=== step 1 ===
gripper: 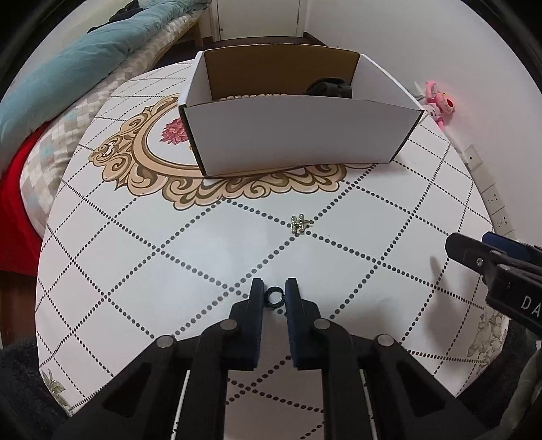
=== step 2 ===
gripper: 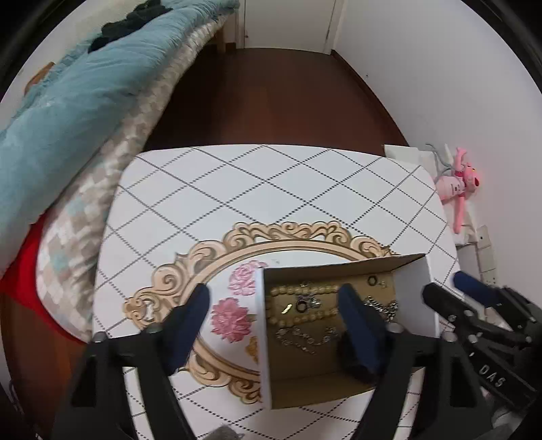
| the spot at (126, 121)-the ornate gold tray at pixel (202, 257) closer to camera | the ornate gold tray at pixel (202, 257) |
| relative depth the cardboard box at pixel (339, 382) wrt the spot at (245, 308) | -2.2 inches |
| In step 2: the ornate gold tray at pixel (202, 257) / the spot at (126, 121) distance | 13.4 inches |
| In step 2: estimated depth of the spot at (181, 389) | 6.5 inches |
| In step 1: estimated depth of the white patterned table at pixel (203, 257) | 5.3 inches |
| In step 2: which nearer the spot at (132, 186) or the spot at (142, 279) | the spot at (142, 279) |
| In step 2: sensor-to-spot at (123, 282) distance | 8.0 inches |
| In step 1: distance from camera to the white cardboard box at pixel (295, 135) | 5.3 inches |
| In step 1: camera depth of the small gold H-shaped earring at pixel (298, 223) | 5.8 inches |
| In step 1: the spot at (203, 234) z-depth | 5.6 inches |
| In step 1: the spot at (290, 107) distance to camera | 4.3 inches |
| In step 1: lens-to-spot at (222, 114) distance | 4.2 inches |
